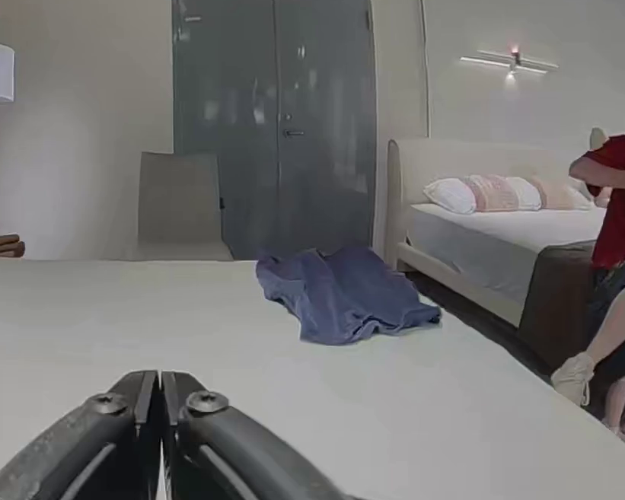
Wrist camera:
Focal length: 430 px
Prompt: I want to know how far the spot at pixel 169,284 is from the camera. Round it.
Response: 4ft

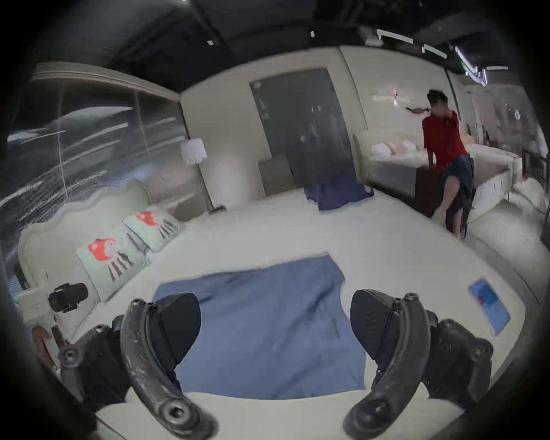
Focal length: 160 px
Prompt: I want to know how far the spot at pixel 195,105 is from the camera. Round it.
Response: 8ft

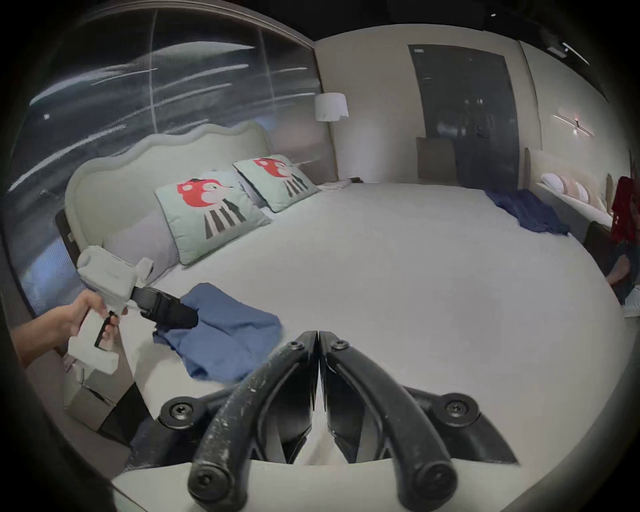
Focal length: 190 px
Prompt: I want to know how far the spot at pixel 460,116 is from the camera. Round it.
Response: 5ft

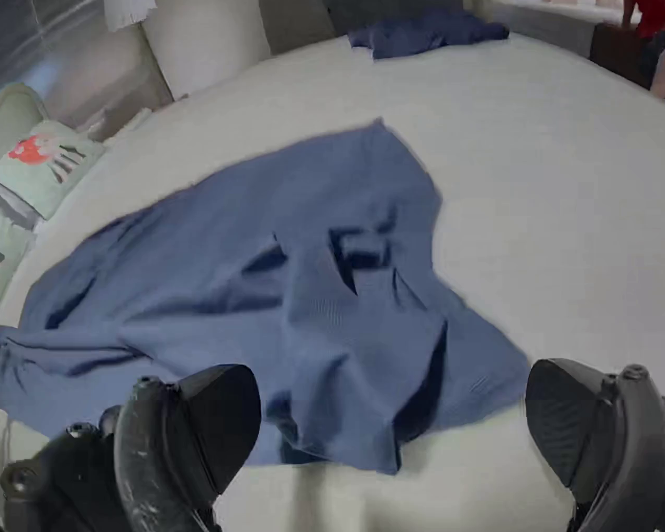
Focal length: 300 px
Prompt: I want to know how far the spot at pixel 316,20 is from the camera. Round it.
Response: 4ft

